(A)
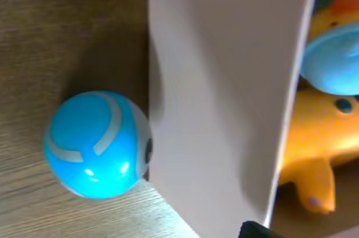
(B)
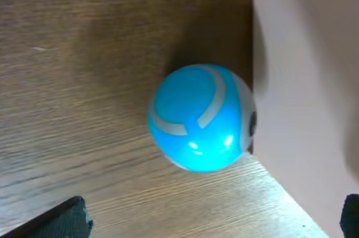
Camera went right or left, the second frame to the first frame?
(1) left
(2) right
2
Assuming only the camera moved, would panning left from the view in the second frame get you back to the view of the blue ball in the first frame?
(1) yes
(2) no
2
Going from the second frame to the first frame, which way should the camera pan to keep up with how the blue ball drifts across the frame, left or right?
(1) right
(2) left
2
